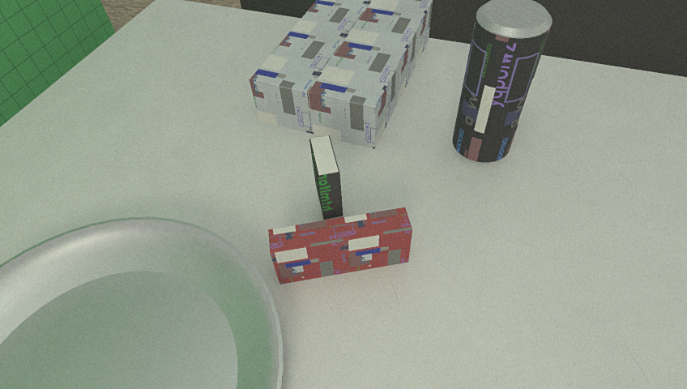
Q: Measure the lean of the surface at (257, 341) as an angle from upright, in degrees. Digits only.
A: 64
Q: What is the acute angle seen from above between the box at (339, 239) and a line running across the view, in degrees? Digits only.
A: 10
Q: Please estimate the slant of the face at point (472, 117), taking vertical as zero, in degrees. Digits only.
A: 0
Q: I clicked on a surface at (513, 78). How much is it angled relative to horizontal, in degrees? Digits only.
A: 90
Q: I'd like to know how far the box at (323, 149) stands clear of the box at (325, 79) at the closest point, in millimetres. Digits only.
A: 76
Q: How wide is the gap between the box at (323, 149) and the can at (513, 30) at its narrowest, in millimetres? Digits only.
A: 126
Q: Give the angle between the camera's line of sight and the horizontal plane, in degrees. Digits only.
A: 50
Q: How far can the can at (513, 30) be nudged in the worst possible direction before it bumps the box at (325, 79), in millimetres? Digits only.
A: 66
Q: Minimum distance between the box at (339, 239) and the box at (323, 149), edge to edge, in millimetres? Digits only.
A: 8
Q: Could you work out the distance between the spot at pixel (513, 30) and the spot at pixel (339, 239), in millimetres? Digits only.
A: 188
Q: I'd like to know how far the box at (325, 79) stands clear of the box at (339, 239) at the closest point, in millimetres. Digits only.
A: 106
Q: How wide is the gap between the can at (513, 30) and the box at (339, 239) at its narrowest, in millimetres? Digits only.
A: 108
